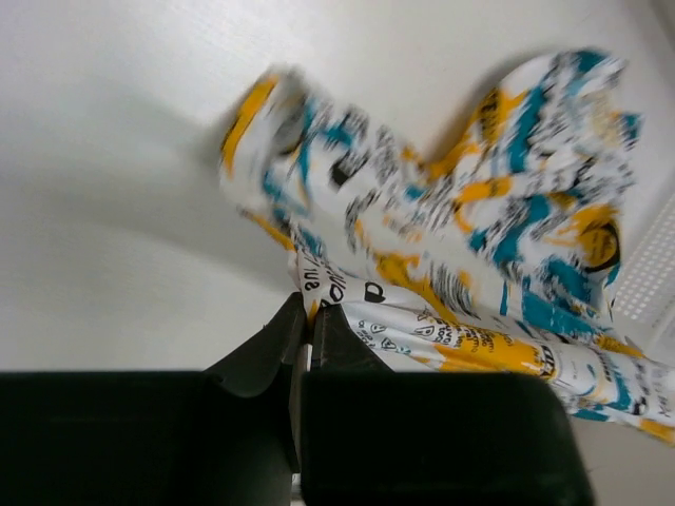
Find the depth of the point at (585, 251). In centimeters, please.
48.8 cm

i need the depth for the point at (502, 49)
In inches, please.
15.4 in

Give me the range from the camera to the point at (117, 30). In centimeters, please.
26.1 cm

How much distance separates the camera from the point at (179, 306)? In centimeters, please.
35.9 cm

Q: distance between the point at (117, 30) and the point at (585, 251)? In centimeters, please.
51.4 cm

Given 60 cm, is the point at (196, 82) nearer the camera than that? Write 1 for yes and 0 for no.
1

